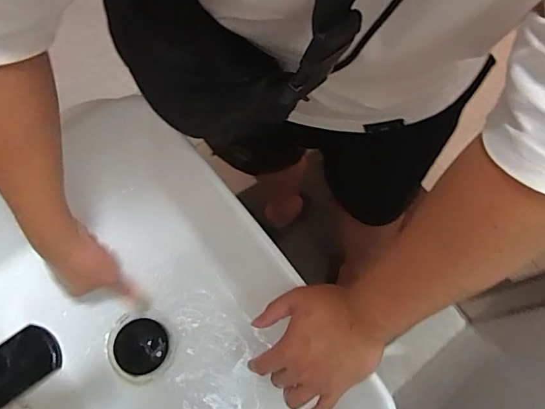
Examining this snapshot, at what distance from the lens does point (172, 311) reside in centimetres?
54.8

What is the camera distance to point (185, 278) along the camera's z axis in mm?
565

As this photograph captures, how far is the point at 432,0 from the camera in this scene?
0.913 ft

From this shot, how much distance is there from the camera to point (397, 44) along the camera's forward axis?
1.081ft

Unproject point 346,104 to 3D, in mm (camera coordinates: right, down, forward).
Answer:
(83, -111, 496)

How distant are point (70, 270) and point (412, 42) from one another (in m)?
0.395

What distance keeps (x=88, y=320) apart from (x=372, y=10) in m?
0.465

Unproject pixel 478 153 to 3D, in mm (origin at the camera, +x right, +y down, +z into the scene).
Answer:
(138, -34, 300)

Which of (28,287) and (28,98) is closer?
(28,98)

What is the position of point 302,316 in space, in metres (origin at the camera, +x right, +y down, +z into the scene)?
(0.028, 0.104, 0.416)

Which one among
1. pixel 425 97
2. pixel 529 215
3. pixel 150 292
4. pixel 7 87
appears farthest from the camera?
pixel 150 292

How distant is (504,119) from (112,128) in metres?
0.472

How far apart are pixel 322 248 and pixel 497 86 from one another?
2.003 feet

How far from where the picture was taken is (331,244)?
41.89 inches

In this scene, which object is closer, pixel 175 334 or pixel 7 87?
pixel 7 87

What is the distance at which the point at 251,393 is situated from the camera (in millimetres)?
510

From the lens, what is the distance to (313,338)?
0.408 meters

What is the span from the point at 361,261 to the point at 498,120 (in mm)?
748

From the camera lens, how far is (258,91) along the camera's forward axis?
34.9 cm

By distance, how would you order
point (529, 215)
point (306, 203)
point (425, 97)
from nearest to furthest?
point (529, 215)
point (425, 97)
point (306, 203)

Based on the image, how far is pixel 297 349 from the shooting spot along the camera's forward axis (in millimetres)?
412

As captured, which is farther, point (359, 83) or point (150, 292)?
point (150, 292)

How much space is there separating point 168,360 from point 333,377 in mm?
216
